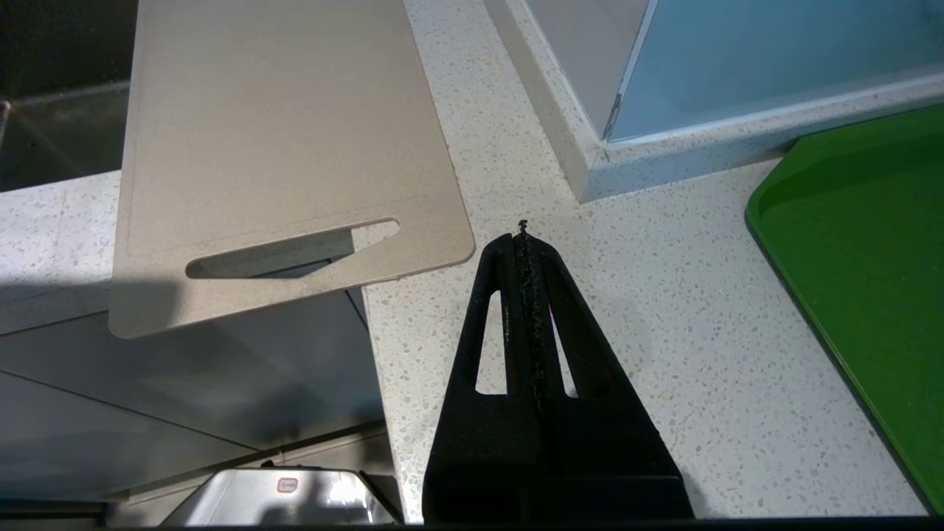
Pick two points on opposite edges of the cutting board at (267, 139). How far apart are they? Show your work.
Physical size ≈ 24.4 cm
Edges: (123, 172), (433, 102)
Size in pixels = √((433 − 123)² + (172 − 102)²) = 318 px
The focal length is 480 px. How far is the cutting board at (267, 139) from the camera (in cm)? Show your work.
Depth = focal length × physical size ÷ size in pixels = 480 × 24.4 ÷ 318 = 36.8 cm
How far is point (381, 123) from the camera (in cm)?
38.1
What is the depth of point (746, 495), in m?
0.279
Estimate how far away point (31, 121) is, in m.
0.667
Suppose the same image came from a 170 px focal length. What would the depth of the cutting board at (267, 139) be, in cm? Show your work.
Depth = focal length × physical size ÷ size in pixels = 170 × 24.4 ÷ 318 = 13.0 cm
